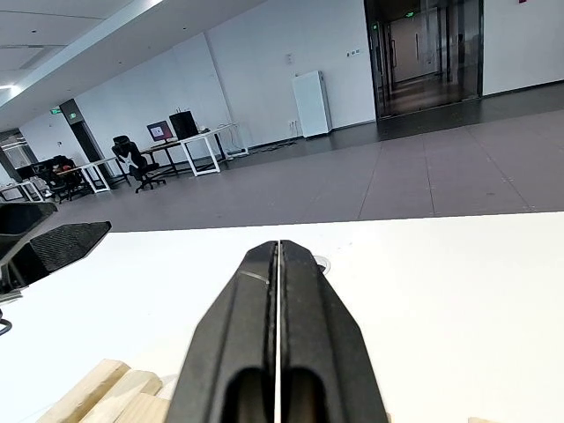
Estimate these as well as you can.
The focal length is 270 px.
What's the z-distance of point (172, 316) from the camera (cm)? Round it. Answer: 37
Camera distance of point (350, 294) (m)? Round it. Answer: 0.31
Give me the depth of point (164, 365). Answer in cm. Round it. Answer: 29
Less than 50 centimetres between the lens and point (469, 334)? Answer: yes
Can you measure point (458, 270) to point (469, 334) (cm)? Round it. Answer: 9
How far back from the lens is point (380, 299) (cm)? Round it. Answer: 29
